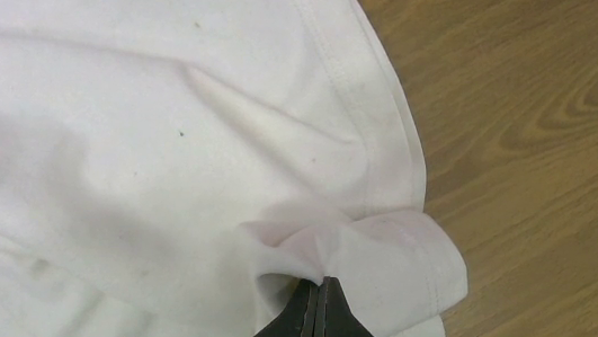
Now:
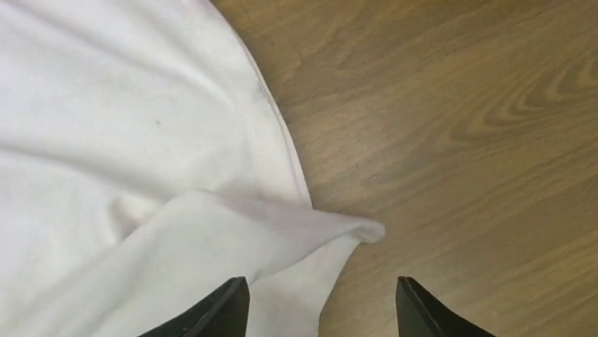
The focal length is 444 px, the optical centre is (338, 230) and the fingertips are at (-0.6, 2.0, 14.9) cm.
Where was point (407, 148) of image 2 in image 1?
[451, 158]
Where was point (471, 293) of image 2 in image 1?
[525, 325]
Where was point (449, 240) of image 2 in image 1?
[500, 266]
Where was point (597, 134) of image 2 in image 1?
out of view
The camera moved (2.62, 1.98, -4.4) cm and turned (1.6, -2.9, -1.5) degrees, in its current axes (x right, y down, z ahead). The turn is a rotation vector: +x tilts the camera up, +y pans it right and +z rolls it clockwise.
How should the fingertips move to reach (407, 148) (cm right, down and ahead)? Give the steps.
Same point in image 1: (451, 158)
Lens distortion: small
Without the rotation = (451, 158) rotated by (-1.6, 2.9, 1.5) degrees = (476, 173)
Shift in x = 476 - 407 = 69 px
Pixels from centre = 476 - 338 = 138 px
Depth = (focal length * move right - pixels from centre * move ahead) / shift = (444 * 2.62 - 138 * (-4.4)) / 69 = (1163.28 - (-607.2)) / 69 = 1770.48 / 69 = 25.7 cm
Right of the camera = (x - centre x) * depth / focal length = (407 - 338) * 25.7 / 444 = 4.0 cm
Down from the camera = (y - centre y) * depth / focal length = (148 - 230) * 25.7 / 444 = -4.7 cm
Offset = (right, down, depth) - fingertips = (4.0, -4.7, 25.7) - (-0.6, 2.0, 14.9) = (4.6, -6.7, 10.8) cm
Between the fingers? no
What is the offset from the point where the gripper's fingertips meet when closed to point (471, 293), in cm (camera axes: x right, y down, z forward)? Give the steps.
Same point in image 1: (525, 325)
Lens distortion: small
Without the rotation = (525, 325) rotated by (-1.6, 2.9, 1.5) degrees = (551, 346)
Shift in x = 551 - 471 = 80 px
Pixels from centre = 551 - 338 = 213 px
Depth = (focal length * move right - pixels from centre * move ahead) / shift = (444 * 2.62 - 213 * (-4.4)) / 80 = (1163.28 - (-937.2)) / 80 = 2100.48 / 80 = 26.3 cm
Right of the camera = (x - centre x) * depth / focal length = (471 - 338) * 26.3 / 444 = 7.9 cm
Down from the camera = (y - centre y) * depth / focal length = (293 - 230) * 26.3 / 444 = 3.7 cm
Offset = (right, down, depth) - fingertips = (7.9, 3.7, 26.3) - (-0.6, 2.0, 14.9) = (8.5, 1.7, 11.4) cm
Between the fingers? no
